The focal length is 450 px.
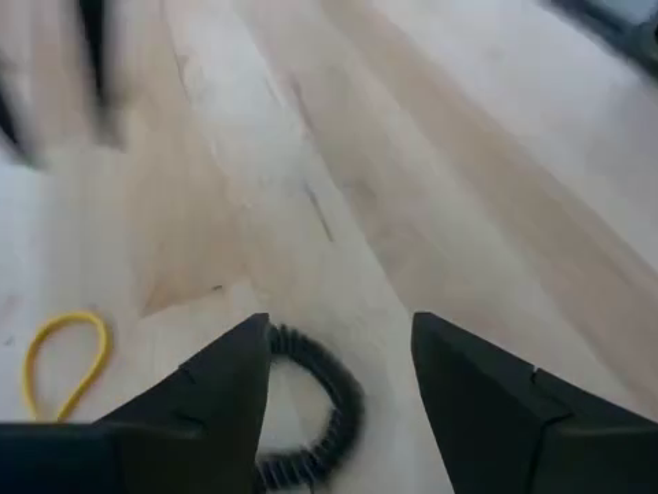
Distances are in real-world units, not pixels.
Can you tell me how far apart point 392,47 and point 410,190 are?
99 mm

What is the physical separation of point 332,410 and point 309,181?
9.6cm

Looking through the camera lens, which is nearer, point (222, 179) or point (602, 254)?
point (602, 254)

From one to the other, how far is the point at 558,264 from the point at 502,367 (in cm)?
9.2

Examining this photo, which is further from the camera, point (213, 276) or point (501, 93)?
point (501, 93)

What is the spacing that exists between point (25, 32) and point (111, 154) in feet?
0.604

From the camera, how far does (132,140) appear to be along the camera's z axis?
225 millimetres

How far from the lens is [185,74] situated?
251 millimetres

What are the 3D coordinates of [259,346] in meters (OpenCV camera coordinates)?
(-0.014, 0.020, 0.087)

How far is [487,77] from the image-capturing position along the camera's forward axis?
0.697ft

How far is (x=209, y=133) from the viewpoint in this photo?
219 millimetres

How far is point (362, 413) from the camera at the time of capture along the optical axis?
0.444 ft

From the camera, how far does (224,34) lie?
0.884ft

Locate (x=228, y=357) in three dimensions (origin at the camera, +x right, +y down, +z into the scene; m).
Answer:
(-0.018, 0.020, 0.077)

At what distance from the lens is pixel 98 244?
0.188 m

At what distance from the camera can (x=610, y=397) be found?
12.9 cm

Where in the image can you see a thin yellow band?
[66, 360]
